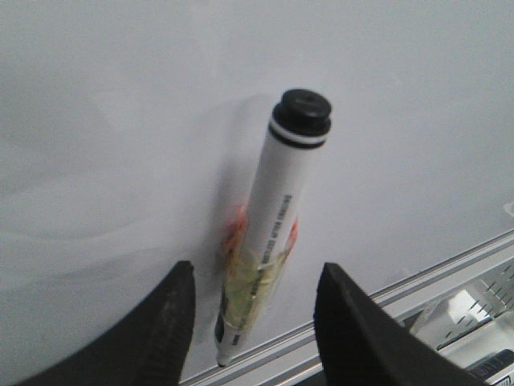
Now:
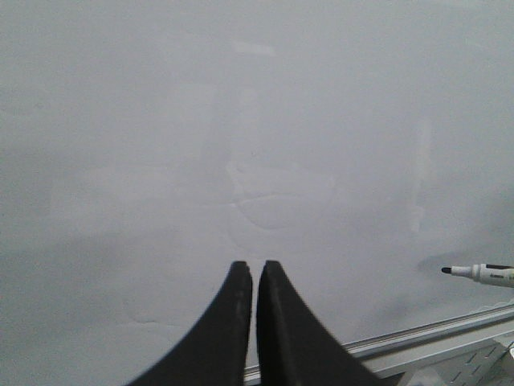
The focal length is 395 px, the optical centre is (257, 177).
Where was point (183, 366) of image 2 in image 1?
on the gripper
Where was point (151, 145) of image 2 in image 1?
out of view
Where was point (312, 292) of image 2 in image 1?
hidden
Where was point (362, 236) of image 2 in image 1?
[306, 202]
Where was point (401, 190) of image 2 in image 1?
[360, 113]
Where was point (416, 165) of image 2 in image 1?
[381, 57]
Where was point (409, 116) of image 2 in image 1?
out of view
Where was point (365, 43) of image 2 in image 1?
out of view
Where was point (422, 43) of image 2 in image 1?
out of view
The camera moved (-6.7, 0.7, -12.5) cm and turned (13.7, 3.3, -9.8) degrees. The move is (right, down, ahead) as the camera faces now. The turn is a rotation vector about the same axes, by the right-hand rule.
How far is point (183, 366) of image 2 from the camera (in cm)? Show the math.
Same point in image 1: it moves with the camera, so can't triangulate
Estimated depth ≈ 6.5 cm
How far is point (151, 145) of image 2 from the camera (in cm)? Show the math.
Same point in image 1: out of view, so can't triangulate
Estimated depth ≈ 17.4 cm
